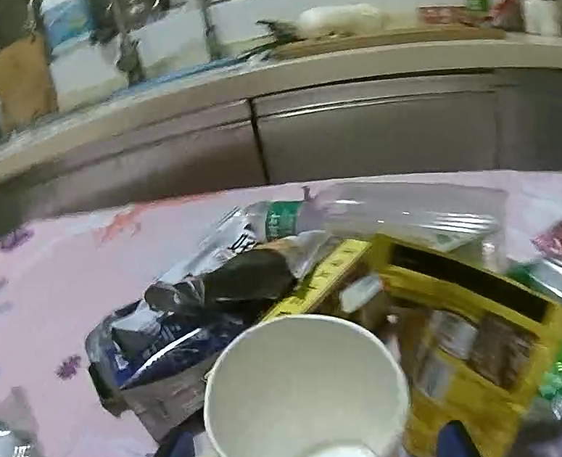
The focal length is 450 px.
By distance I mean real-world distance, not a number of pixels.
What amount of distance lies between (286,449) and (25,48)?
4.238ft

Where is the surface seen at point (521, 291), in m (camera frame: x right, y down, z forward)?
(0.083, 0.019, 0.139)

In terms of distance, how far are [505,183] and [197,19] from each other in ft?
2.986

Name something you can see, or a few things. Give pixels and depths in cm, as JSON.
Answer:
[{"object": "paper cup", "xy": [310, 409], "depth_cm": 17.5}, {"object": "yellow packet", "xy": [469, 350], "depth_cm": 15.3}]

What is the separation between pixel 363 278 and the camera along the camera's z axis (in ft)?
0.749

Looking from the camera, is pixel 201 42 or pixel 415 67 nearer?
pixel 415 67

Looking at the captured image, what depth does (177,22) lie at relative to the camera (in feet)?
3.458

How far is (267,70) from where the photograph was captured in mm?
620

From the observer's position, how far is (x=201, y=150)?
675 millimetres

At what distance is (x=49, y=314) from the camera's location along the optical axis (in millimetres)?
392

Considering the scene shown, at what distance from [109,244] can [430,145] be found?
48.3 centimetres

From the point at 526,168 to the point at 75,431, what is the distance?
72.9 cm

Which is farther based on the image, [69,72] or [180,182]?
[69,72]

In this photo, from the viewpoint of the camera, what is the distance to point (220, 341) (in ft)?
0.732

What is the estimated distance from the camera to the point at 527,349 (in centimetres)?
13.7

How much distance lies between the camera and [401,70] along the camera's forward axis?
61.2cm

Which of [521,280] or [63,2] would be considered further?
[63,2]

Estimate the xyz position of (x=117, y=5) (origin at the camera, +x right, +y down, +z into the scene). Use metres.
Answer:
(-0.391, -0.556, 0.936)
